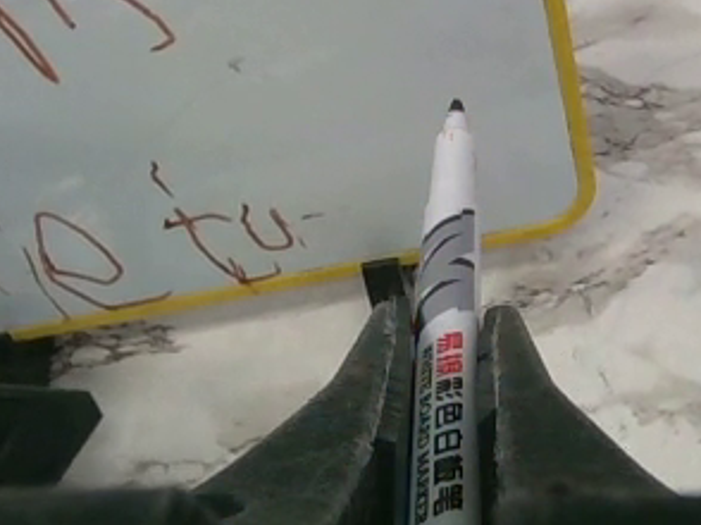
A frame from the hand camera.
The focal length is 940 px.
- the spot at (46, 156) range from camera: 31 centimeters
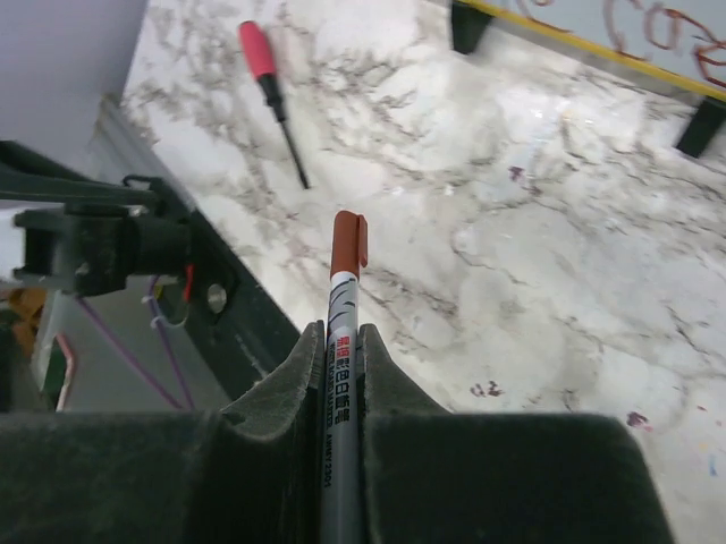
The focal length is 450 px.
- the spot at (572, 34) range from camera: 22 centimeters
